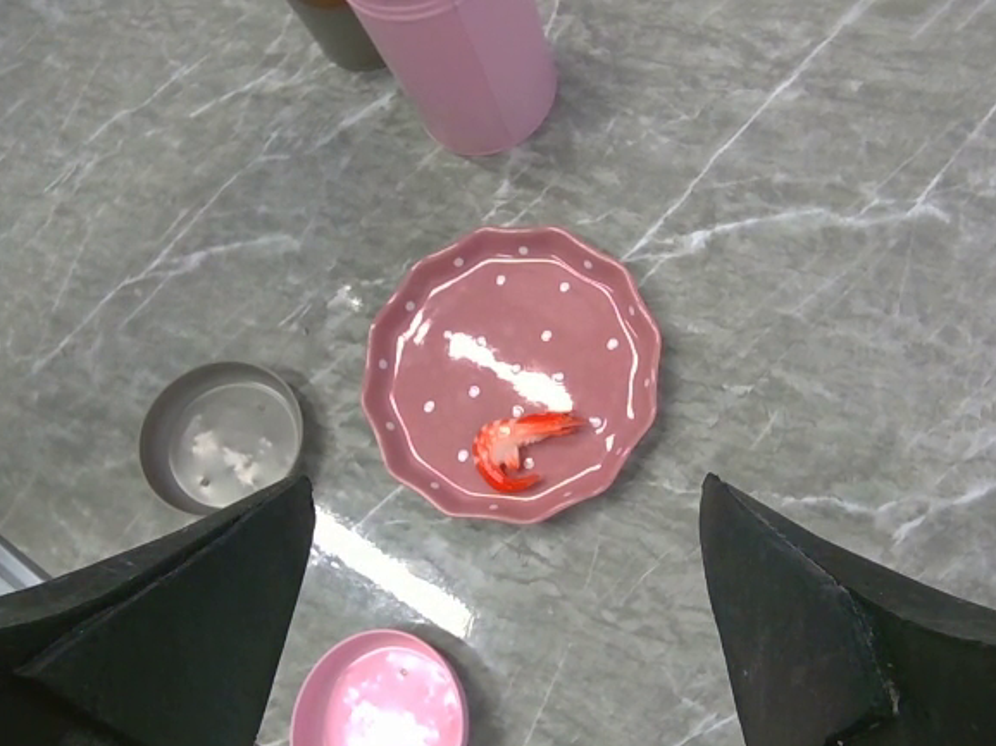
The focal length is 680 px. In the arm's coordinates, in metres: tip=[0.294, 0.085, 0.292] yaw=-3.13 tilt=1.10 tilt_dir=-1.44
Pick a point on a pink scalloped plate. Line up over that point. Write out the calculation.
Pink scalloped plate: pixel (516, 323)
Where the gripper would land: (626, 533)
Error right in the image ≈ -0.068 m
Error up in the image ≈ 0.138 m
Image right, in the arm's axes = (cos(yaw), sin(yaw)) = (cos(-3.13), sin(-3.13)) = (-1.000, -0.012)
Image up, in the arm's axes = (-sin(yaw), cos(yaw)) = (0.012, -1.000)
Move = error right × image right + error up × image up = -0.068 × (-1.000, -0.012) + 0.138 × (0.012, -1.000) = (0.070, -0.137) m
Target = tip + move = (0.294, 0.085) + (0.070, -0.137) = (0.364, -0.052) m
Length of the move = √(0.070² + (-0.137)²) = 0.154 m
Lined up already (within 0.02 m)? 0.154 ≥ 0.02, so no
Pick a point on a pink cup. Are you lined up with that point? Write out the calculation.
Pink cup: pixel (473, 64)
Where the gripper would land: (626, 533)
Error right in the image ≈ -0.074 m
Error up in the image ≈ 0.271 m
Image right, in the arm's axes = (cos(yaw), sin(yaw)) = (cos(-3.13), sin(-3.13)) = (-1.000, -0.012)
Image up, in the arm's axes = (-sin(yaw), cos(yaw)) = (0.012, -1.000)
Move = error right × image right + error up × image up = -0.074 × (-1.000, -0.012) + 0.271 × (0.012, -1.000) = (0.077, -0.270) m
Target = tip + move = (0.294, 0.085) + (0.077, -0.270) = (0.371, -0.185) m
Length of the move = √(0.077² + (-0.270)²) = 0.281 m
Lined up (within 0.02 m)? 0.281 ≥ 0.02, so no
